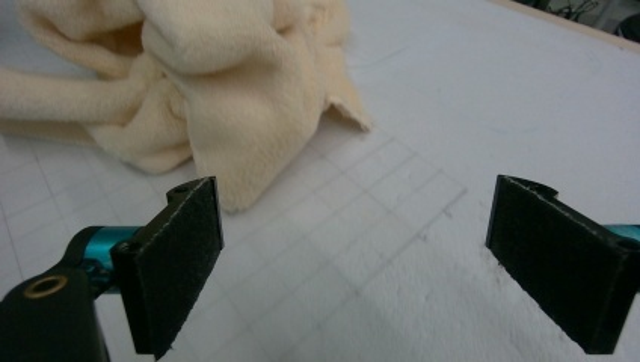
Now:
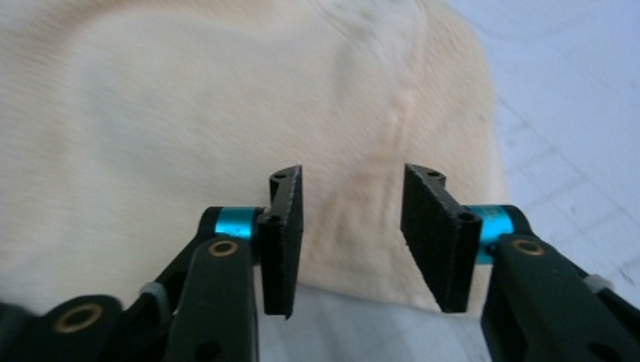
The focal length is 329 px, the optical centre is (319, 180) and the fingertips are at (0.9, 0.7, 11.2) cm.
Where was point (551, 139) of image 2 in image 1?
[391, 132]
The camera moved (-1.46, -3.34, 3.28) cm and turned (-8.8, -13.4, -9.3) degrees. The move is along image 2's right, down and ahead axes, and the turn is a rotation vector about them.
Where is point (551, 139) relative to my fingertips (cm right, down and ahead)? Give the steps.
In image 1: (391, 132)
Lens distortion: small
Corrected for the turn = (391, 132) rotated by (8.8, 13.4, 9.3) degrees = (494, 93)
Disparity in x = 494 − 551 = -57 px
Pixels from centre = 494 − 319 = 175 px
Depth = (focal length × move right − pixels from centre × move ahead) ÷ disparity = (329 × (-1.46) − 175 × 3.28) ÷ (-57) = (-480.34 − 574) ÷ (-57) = -1054.34 ÷ (-57) = 18.5 cm
Right of the camera = (x − centre x) × depth ÷ focal length = (551 − 319) × 18.5 ÷ 329 = 13.0 cm
Down from the camera = (y − centre y) × depth ÷ focal length = (139 − 180) × 18.5 ÷ 329 = -2.3 cm
Offset = (right, down, depth) − fingertips = (13.0, -2.3, 18.5) − (0.9, 0.7, 11.2) = (12.1, -3.0, 7.3) cm
Between the fingers? no
